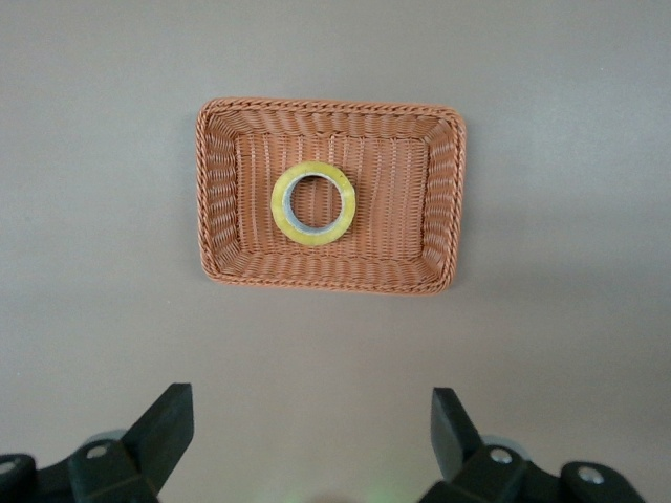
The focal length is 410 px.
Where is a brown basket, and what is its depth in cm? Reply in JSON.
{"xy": [399, 152], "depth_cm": 57.0}
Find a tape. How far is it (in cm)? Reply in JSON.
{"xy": [310, 236], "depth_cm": 56.2}
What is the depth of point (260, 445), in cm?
67.1
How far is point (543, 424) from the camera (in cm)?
63.9
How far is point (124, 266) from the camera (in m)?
0.624
